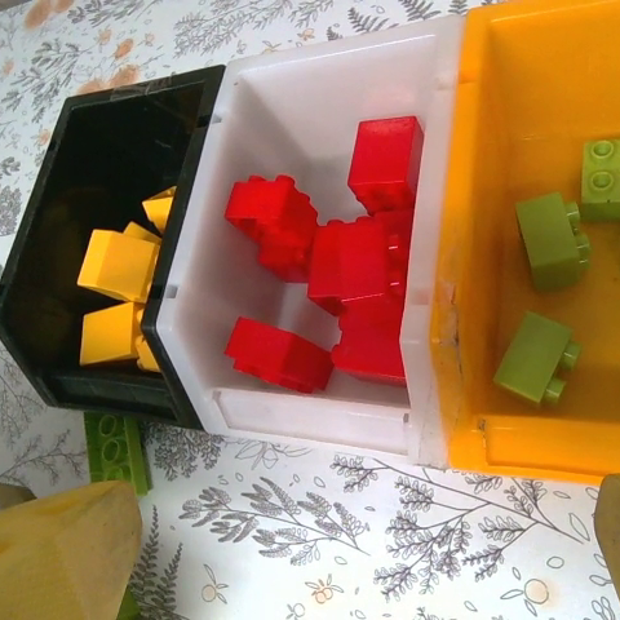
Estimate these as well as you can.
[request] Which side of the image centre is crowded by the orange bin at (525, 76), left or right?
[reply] right
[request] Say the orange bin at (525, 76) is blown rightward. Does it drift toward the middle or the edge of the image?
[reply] the edge
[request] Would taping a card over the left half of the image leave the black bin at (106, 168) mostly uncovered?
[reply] no
